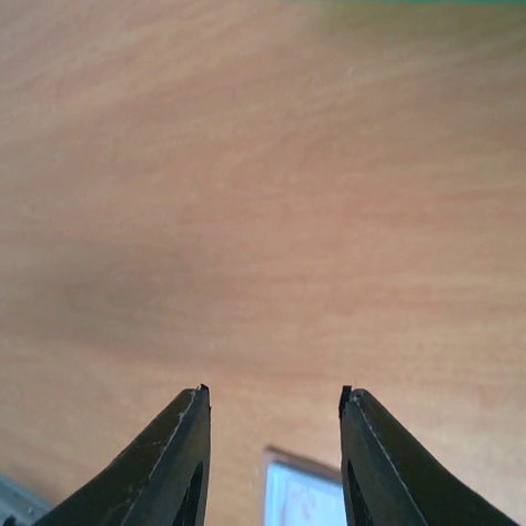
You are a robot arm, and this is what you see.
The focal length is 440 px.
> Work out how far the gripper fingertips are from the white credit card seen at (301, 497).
228mm
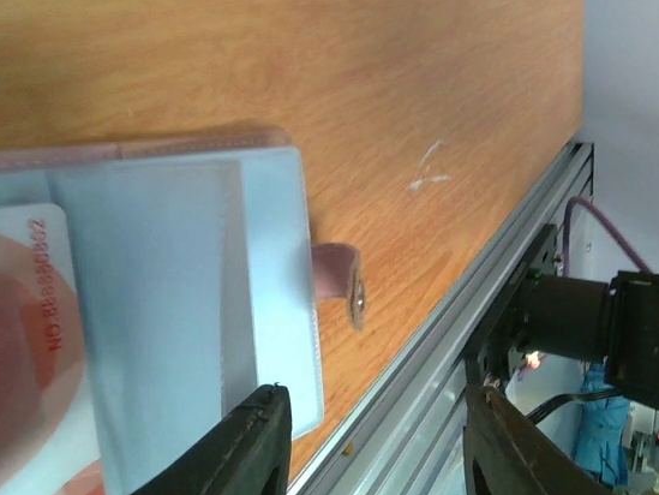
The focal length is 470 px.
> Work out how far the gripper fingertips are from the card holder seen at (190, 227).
55mm
